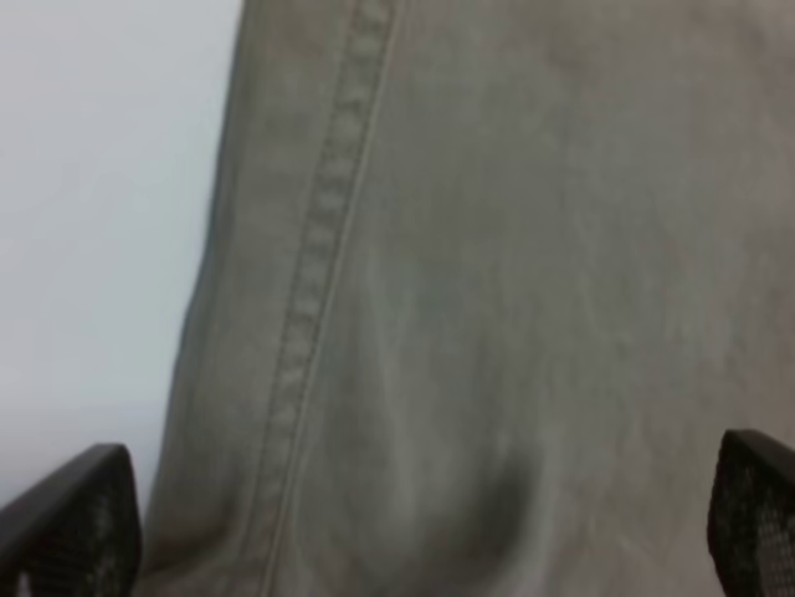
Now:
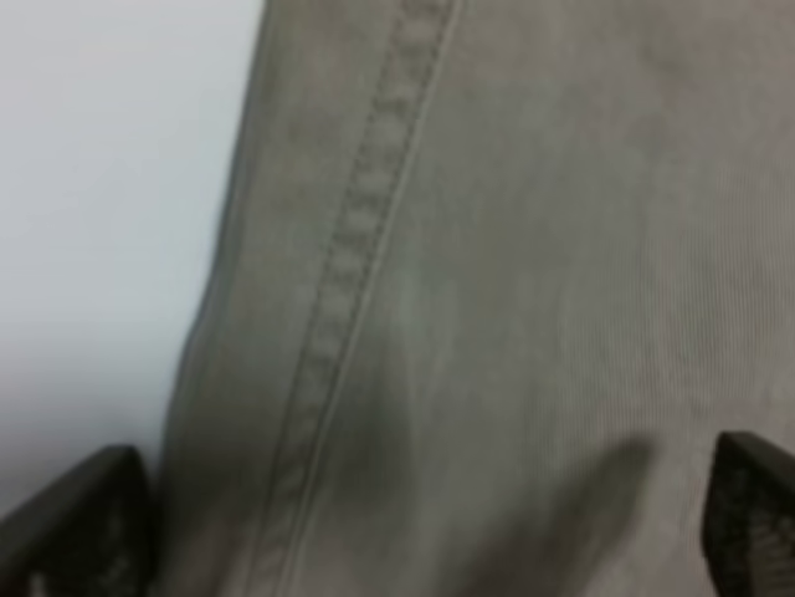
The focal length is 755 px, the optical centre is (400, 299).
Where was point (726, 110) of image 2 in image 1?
[623, 94]
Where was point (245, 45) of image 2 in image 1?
[220, 59]
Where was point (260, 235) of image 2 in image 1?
[244, 219]
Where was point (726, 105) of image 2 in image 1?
[623, 89]
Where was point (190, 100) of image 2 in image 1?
[176, 107]
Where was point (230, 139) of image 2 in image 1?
[212, 140]
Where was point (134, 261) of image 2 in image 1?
[135, 251]
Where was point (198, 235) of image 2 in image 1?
[189, 224]
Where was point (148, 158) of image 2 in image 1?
[143, 160]
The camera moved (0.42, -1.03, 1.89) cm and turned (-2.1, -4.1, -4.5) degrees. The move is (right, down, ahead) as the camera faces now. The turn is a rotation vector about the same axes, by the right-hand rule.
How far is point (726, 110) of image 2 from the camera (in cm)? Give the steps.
Same point in image 1: (623, 94)
Lens distortion: small
Without the rotation = (623, 94) rotated by (2.1, 4.1, 4.5) degrees = (703, 79)
Shift in y = 79 - 110 = -31 px
Pixels from centre = 79 - 299 = -220 px
Depth = (focal length * move down - pixels from centre * move ahead) / shift = (755 * (-1.03) - (-220) * 1.89) / (-31) = (-777.65 - (-415.8)) / (-31) = -361.85 / (-31) = 11.7 cm
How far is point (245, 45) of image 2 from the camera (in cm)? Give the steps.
Same point in image 1: (220, 59)
Lens distortion: small
Without the rotation = (220, 59) rotated by (2.1, 4.1, 4.5) degrees = (295, 20)
Shift in x = 295 - 245 = 50 px
Pixels from centre = 295 - 400 = -105 px
Depth = (focal length * move right - pixels from centre * move ahead) / shift = (755 * 0.42 - (-105) * 1.89) / 50 = (317.1 - (-198.45)) / 50 = 515.55 / 50 = 10.3 cm
